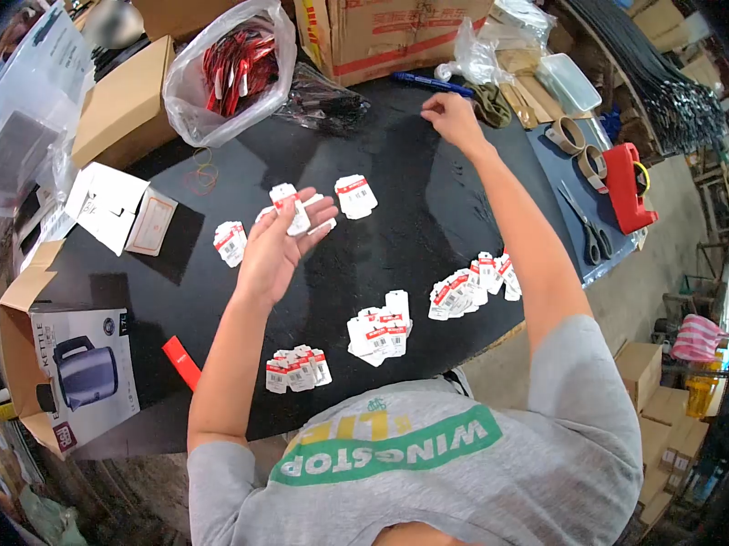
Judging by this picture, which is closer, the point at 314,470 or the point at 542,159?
the point at 314,470

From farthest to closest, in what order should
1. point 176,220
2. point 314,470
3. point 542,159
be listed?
point 542,159, point 176,220, point 314,470

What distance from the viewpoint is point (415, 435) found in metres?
0.238

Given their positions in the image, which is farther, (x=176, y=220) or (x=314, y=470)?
(x=176, y=220)

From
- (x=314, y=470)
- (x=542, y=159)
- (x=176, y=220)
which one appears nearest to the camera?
(x=314, y=470)

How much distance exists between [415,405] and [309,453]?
0.123 meters

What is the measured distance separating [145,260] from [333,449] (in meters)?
0.421

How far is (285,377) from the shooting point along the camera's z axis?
1.255 ft

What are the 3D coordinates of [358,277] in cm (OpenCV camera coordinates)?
(-0.8, 0.6, 40.8)

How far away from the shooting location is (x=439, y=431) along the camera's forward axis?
23.4 centimetres

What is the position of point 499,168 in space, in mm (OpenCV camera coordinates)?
(179, -137, 321)

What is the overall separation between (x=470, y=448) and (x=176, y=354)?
0.434m

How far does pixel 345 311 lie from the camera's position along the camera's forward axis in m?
0.406

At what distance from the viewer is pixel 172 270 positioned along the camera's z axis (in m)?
0.378

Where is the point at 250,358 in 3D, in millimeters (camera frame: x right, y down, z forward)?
(-132, 100, 296)

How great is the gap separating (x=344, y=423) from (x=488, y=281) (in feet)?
0.985

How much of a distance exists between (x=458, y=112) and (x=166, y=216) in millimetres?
484

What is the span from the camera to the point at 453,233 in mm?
415

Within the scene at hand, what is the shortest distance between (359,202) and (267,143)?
0.186 meters

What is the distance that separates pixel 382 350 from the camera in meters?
0.399

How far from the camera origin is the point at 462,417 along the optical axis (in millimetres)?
237

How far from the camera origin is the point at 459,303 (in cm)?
41.0
